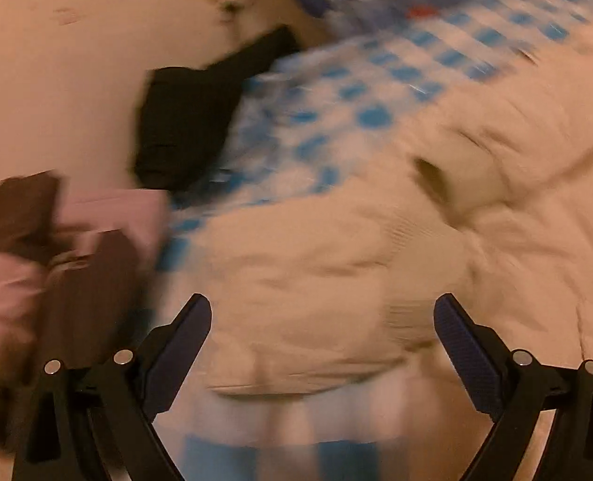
The spot at 304,393: more than 10 cm from the lens or not?
Yep

The spot at 559,273: more than 20 cm from the lens or not?
Nope

The spot at 378,117: more than 20 cm from the lens or not?
Yep

